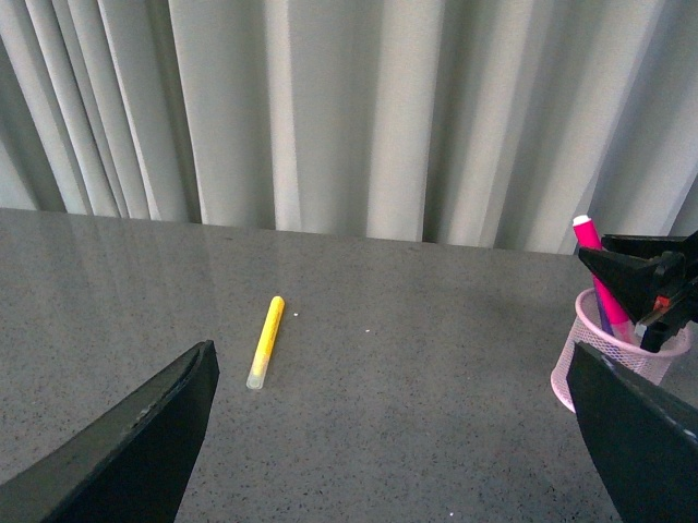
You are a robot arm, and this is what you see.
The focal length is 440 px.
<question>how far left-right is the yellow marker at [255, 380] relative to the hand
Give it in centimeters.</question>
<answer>Left 9.8cm.</answer>
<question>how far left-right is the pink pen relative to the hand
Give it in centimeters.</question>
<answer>Right 17.2cm.</answer>
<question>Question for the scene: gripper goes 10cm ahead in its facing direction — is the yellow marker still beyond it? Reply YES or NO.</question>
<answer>YES.</answer>
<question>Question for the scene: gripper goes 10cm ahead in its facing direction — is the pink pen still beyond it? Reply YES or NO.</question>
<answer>YES.</answer>
